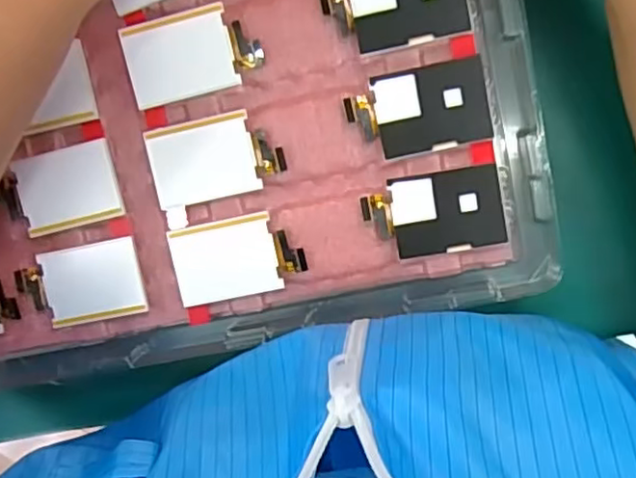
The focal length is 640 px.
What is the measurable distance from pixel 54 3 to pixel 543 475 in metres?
0.212

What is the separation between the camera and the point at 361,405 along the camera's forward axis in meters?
0.197

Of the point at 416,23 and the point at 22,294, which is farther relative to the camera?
the point at 22,294

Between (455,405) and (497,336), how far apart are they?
5.3 cm

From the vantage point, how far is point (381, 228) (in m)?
0.277

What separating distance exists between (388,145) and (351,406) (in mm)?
118

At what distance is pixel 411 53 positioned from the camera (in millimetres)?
269

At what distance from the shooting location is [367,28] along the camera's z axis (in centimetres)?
26.3

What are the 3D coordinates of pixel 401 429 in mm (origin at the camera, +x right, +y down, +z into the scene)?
(26, 58, 198)

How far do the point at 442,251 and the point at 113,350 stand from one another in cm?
16.1

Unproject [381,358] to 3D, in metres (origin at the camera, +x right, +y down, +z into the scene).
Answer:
(0.022, 0.041, 0.222)

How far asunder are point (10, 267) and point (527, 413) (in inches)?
9.10

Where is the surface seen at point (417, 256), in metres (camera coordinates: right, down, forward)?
(0.044, 0.008, 0.281)

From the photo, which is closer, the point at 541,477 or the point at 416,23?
the point at 541,477

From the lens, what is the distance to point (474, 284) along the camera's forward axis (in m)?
0.294

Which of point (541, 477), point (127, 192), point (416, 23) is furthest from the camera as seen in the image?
point (127, 192)

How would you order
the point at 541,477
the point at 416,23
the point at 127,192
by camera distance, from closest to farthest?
the point at 541,477, the point at 416,23, the point at 127,192

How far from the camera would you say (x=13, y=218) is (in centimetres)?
29.2

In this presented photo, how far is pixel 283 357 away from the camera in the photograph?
258 millimetres

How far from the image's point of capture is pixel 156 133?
0.279m

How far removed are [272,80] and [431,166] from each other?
0.077 meters

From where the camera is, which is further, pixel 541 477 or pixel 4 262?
pixel 4 262

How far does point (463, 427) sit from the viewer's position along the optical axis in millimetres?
199
